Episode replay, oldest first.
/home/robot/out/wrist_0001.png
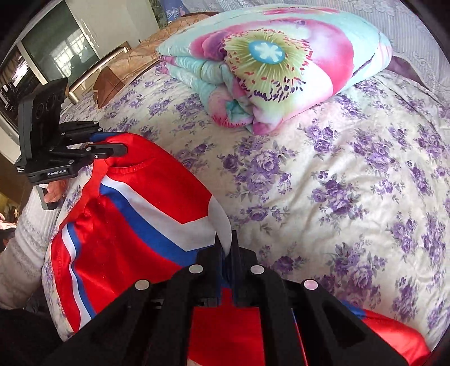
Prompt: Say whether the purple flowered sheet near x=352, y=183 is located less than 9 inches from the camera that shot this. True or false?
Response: true

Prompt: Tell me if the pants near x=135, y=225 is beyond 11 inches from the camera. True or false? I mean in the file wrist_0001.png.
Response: false

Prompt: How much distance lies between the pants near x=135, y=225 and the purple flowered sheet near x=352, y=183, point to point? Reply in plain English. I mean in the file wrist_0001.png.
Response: About 9.4 inches apart.

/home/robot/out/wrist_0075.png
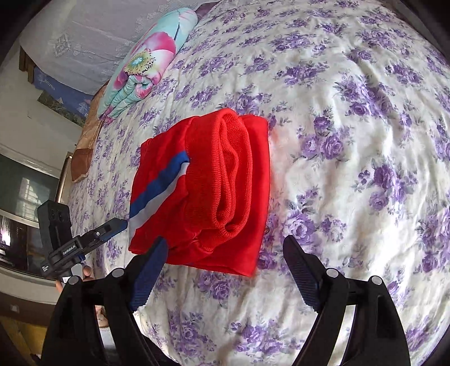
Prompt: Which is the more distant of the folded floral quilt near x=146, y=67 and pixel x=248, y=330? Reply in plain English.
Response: The folded floral quilt near x=146, y=67 is further away.

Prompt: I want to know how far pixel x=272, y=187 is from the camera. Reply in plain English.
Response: The depth is 5.9 inches.

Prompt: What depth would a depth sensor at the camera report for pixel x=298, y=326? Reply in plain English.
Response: 3.9 inches or so.

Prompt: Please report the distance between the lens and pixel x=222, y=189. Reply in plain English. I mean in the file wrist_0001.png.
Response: 6.8 inches or so.

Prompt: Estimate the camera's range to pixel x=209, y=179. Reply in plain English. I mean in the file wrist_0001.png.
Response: 7.0 inches, roughly.

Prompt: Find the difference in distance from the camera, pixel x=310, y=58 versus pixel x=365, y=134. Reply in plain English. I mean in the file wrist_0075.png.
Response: Roughly 1.8 inches farther from the camera.

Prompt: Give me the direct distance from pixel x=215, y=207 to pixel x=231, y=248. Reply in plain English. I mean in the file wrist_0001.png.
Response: Best guess: 1.7 inches.

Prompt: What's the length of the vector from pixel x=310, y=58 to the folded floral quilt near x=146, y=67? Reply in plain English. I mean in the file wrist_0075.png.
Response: Roughly 14.9 inches.

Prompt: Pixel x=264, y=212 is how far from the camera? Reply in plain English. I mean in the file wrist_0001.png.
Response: 6.4 inches or so.

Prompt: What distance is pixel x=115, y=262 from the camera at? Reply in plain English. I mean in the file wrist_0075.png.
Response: The camera is 10.0 inches from pixel x=115, y=262.

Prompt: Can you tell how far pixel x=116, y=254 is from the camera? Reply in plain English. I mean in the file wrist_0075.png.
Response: The camera is 10.2 inches from pixel x=116, y=254.

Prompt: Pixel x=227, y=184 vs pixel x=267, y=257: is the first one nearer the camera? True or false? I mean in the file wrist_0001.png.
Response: false

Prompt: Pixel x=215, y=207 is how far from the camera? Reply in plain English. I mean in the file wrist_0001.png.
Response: I'd say 5.1 inches.

